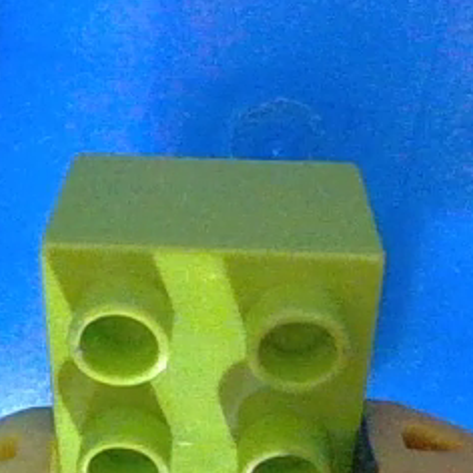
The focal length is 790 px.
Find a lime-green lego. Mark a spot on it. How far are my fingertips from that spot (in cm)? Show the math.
Where the fingertips would meet: at (209, 452), depth ≈ 9.3 cm
Lime-green lego: at (213, 283), depth ≈ 7.4 cm
Forward = object depth - fingertip depth = 7.4 - 9.3 = -1.9 cm
Right of the fingertips ≈ 0.0 cm
Down from the fingertips ≈ -2.3 cm
Straight-line distance = √(forward² + right² + down²) = √((-1.9)² + 0.0² + (-2.3)²) = 3.0 cm
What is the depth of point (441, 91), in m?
0.124
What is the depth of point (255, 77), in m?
0.127
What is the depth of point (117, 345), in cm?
7.7
